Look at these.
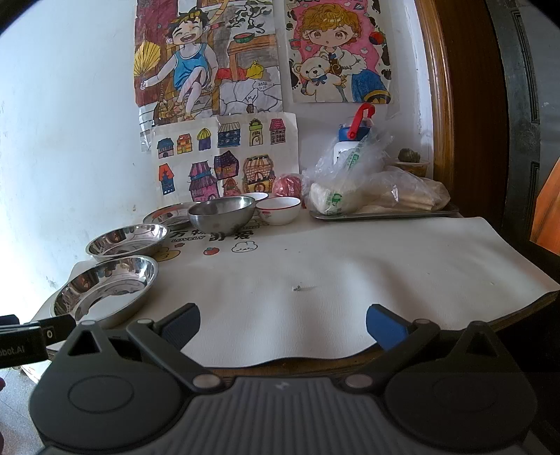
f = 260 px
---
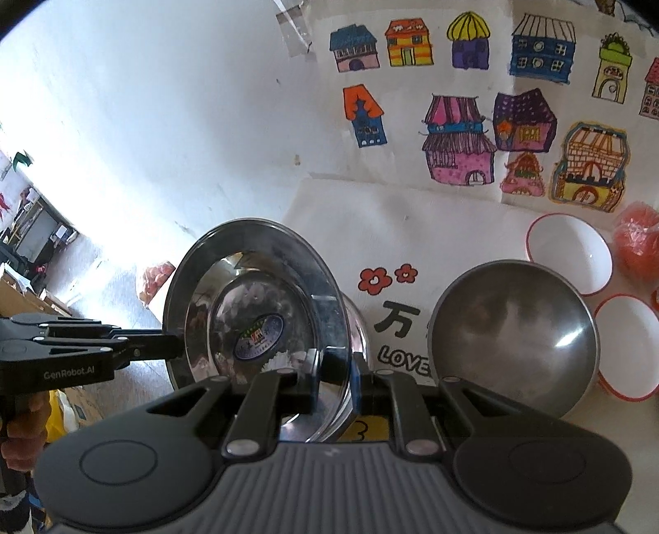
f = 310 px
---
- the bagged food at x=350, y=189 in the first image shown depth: 432 mm
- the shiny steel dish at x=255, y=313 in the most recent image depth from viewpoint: 189 mm
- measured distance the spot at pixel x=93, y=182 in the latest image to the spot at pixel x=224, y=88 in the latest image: 974 mm
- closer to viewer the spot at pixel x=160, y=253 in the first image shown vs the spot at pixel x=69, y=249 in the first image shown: the spot at pixel x=160, y=253 in the first image shown
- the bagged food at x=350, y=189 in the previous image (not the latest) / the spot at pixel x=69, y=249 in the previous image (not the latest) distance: 896 mm
